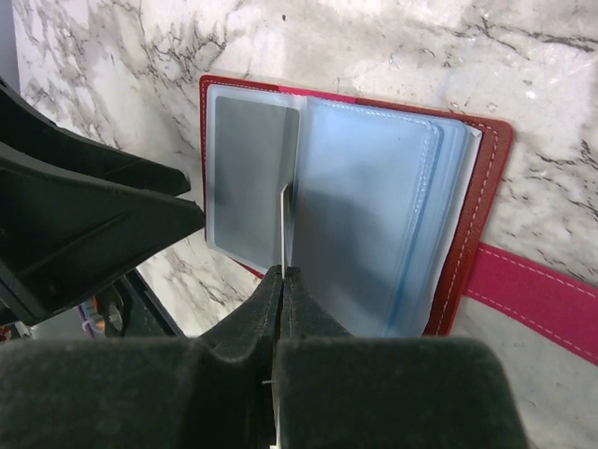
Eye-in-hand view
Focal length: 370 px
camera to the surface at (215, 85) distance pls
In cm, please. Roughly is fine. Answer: 19 centimetres
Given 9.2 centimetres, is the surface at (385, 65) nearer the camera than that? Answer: No
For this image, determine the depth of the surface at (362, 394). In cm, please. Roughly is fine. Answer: 3 centimetres
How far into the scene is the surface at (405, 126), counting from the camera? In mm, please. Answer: 128 millimetres
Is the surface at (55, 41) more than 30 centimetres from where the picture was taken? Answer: Yes
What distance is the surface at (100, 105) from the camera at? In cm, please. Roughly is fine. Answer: 32 centimetres
